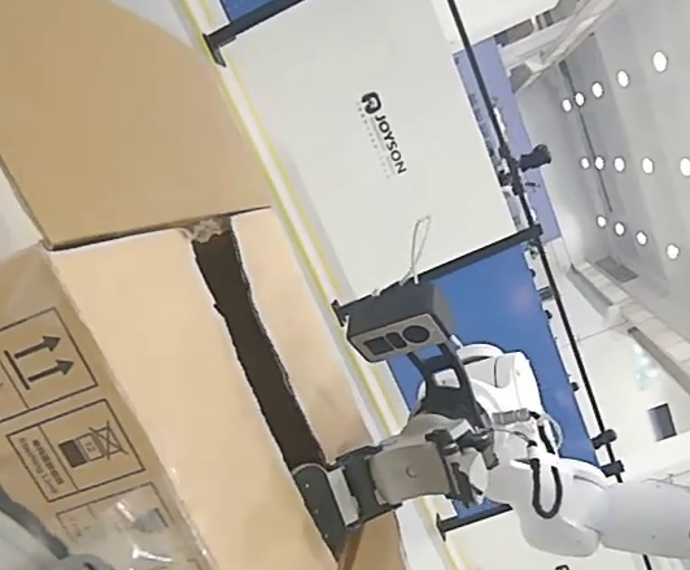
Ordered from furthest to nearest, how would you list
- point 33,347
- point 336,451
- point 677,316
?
1. point 677,316
2. point 336,451
3. point 33,347

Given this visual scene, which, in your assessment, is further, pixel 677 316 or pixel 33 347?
pixel 677 316

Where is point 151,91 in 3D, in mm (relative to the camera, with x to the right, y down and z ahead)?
(-103, -102, 375)

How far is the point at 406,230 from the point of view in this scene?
324.4 centimetres

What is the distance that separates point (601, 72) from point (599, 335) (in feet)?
10.399

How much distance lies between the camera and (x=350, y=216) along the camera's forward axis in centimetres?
330.1

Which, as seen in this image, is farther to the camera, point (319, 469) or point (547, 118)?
point (547, 118)

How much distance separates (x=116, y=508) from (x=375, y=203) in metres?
3.053

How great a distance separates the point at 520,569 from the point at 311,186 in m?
2.429

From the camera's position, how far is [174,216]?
0.343m

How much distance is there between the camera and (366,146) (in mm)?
3215

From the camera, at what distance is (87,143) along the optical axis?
289mm

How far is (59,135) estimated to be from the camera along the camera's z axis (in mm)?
273

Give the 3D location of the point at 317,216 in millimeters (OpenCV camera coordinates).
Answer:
(-136, -340, 3343)

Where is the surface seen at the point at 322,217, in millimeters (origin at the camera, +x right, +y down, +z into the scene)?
(-109, -334, 3335)

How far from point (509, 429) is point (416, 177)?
9.135ft

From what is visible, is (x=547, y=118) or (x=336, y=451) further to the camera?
(x=547, y=118)

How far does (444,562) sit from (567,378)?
4.106 feet

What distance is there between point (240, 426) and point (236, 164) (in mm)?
217

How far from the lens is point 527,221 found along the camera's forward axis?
3.204 m

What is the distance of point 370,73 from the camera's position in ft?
10.330

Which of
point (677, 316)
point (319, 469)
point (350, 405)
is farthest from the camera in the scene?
point (677, 316)

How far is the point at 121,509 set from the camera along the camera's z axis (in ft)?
0.831
